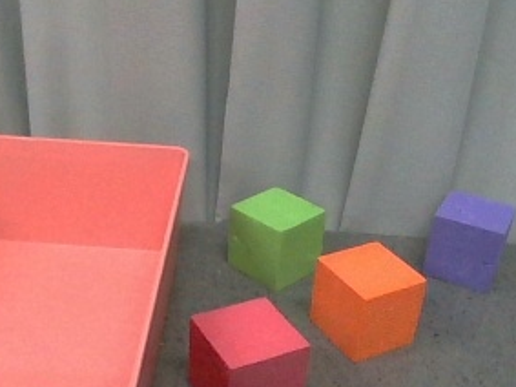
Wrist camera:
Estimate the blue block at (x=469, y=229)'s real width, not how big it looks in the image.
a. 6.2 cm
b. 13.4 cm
a
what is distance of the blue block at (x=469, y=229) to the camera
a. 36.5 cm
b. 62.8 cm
b
